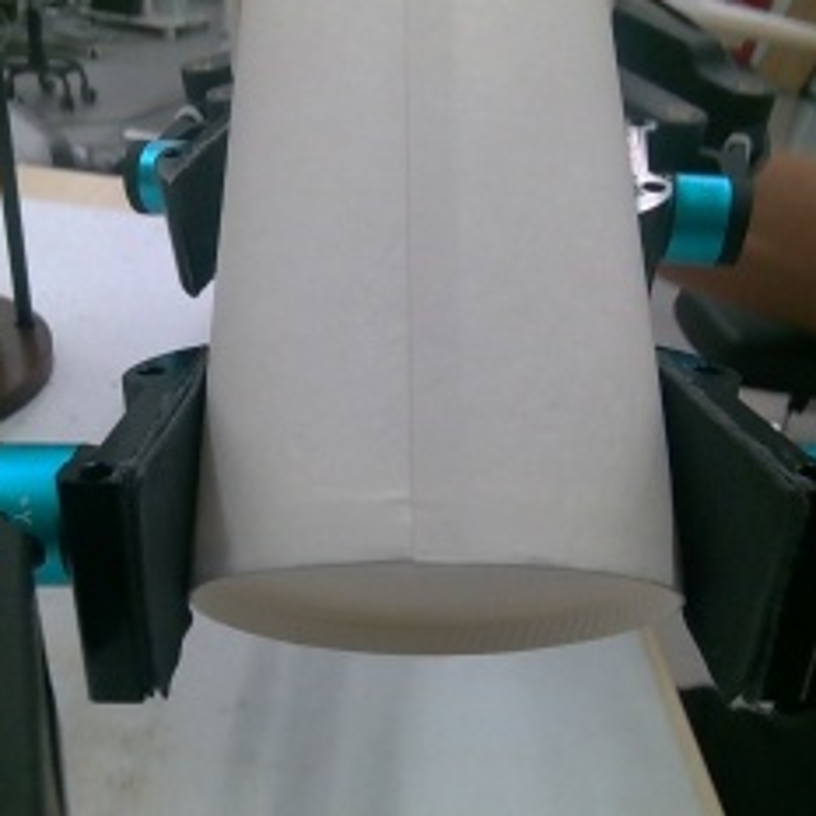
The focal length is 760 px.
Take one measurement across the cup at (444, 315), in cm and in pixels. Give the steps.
Actual span ≈ 5.1 cm
Opposite edges: (215, 315), (646, 315)
Span in pixels = 646 - 215 = 431 px
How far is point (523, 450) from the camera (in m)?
0.077
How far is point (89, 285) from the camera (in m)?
0.391
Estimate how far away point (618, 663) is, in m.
0.230
